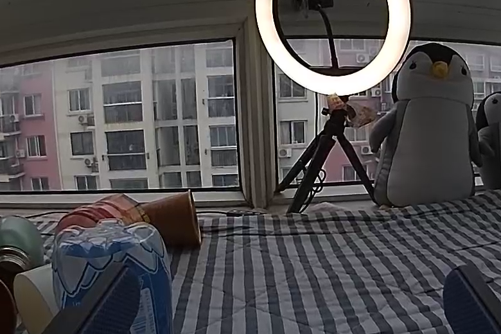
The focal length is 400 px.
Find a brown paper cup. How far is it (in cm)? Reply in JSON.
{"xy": [171, 216], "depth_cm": 46.5}
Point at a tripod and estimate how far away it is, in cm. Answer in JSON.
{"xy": [332, 131], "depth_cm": 61.4}
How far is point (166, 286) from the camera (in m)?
0.18
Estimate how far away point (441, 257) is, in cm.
41.4
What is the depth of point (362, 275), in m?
0.39
